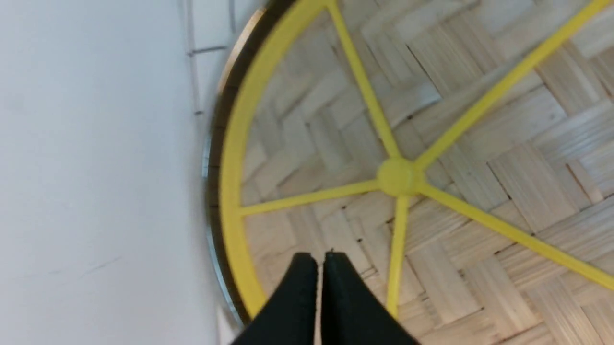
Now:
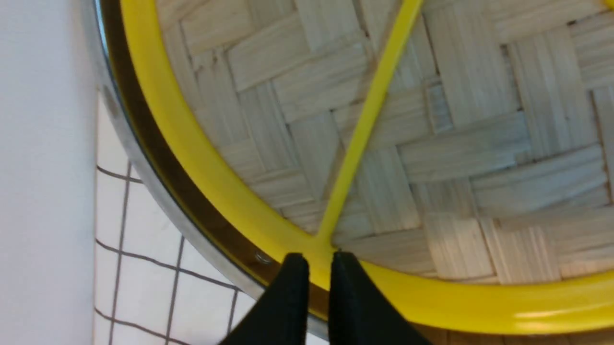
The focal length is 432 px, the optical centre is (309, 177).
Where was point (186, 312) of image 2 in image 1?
out of view
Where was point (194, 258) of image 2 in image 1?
out of view
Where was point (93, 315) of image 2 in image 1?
out of view
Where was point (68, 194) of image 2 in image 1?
out of view
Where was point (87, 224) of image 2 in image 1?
out of view
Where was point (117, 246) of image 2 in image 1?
out of view
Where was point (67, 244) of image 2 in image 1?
out of view
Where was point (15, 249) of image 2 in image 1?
out of view
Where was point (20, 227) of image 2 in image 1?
out of view
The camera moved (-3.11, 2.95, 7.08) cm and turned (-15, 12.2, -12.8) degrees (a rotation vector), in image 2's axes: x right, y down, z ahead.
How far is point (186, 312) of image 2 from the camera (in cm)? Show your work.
Same point in image 1: out of view, so can't triangulate
Depth by eye ≈ 26.6 cm
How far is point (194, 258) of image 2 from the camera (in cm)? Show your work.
Same point in image 1: out of view, so can't triangulate
Depth by eye ≈ 25.6 cm
